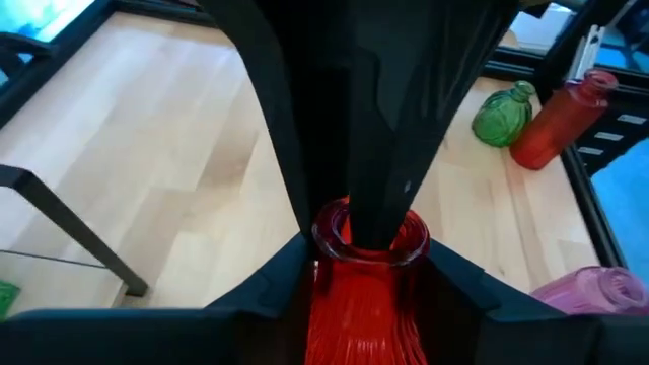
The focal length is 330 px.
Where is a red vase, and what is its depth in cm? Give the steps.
Pixel: (355, 294)
Endpoints: (315, 280), (414, 282)
Size in pixels = √((414 − 315)² + (282 − 280)²) = 99 px
Actual size ≈ 2.5 cm
Distance from the camera = focal length × actual size / size in pixels = 330 × 2.5 / 99 = 8.3 cm
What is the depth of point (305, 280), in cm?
7.9
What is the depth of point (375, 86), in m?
0.06
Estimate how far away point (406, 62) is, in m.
0.06
